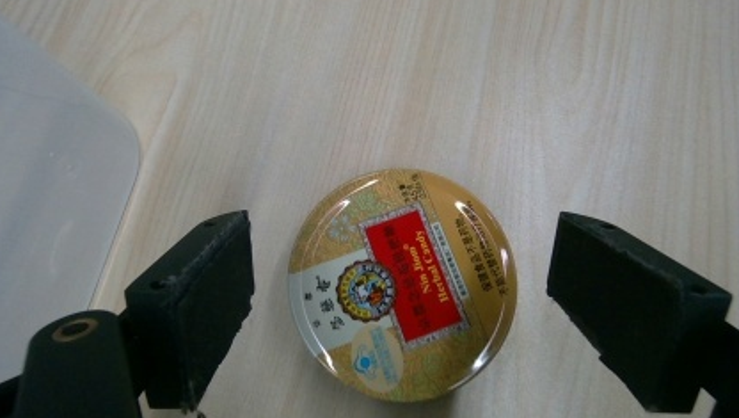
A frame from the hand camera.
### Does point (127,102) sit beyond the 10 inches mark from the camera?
no

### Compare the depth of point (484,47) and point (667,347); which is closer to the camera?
point (667,347)

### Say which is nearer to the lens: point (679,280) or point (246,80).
point (679,280)

